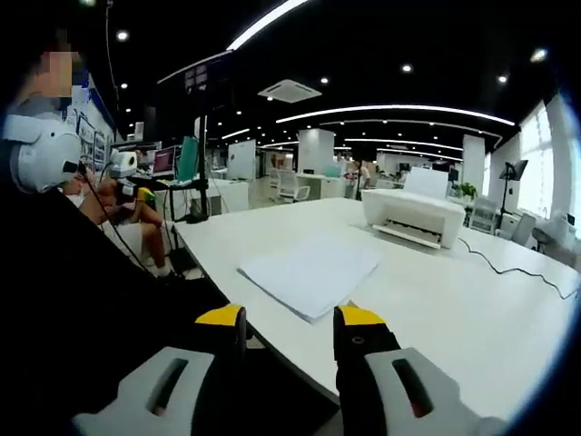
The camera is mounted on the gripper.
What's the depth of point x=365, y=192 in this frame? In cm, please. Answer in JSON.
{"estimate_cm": 69.1}
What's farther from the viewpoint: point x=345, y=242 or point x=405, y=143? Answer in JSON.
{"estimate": "point x=405, y=143"}
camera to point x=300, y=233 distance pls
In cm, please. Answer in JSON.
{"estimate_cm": 64.6}
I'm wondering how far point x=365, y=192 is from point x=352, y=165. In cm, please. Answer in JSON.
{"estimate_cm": 435.4}
